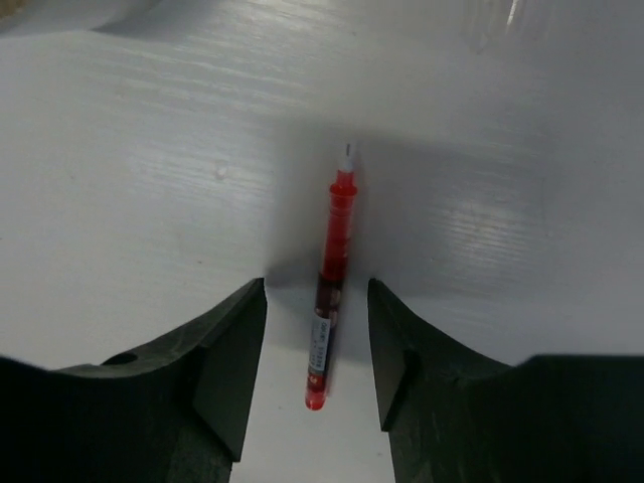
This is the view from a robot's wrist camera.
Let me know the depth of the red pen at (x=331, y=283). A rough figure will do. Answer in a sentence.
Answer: From the look of it, the red pen at (x=331, y=283) is 141 millimeters from the camera.
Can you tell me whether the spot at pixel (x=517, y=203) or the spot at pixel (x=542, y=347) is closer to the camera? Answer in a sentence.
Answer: In this photo, of the spot at pixel (x=517, y=203) and the spot at pixel (x=542, y=347), the one closer to the camera is the spot at pixel (x=517, y=203).
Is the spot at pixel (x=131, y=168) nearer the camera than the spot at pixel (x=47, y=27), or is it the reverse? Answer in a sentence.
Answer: Comparing how far the spot at pixel (x=131, y=168) and the spot at pixel (x=47, y=27) are from the camera, the nearer is the spot at pixel (x=47, y=27).
